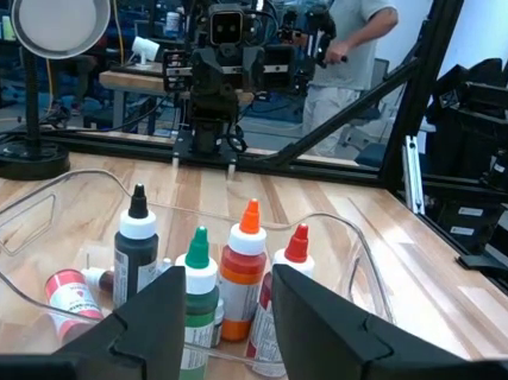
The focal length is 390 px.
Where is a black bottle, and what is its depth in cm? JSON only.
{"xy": [137, 239], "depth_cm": 29.8}
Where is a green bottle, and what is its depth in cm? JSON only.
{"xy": [202, 295], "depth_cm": 24.7}
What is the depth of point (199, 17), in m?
0.562
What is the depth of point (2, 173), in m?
0.592
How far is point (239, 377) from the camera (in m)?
0.296
